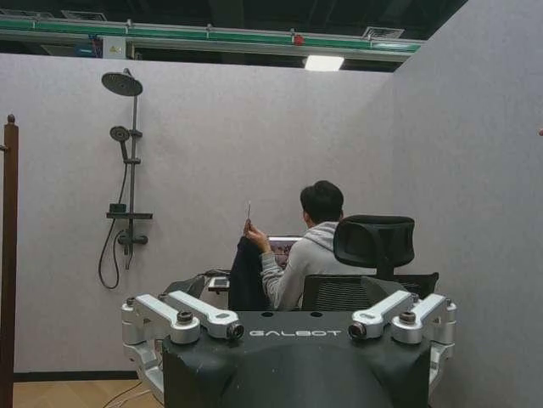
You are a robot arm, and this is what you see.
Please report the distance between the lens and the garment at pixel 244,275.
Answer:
1.46 m
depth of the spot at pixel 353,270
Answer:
1.30 m
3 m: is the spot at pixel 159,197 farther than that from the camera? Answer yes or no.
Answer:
no
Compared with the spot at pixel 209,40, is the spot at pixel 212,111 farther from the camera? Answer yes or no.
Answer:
no
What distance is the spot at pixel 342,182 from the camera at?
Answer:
2.39 m
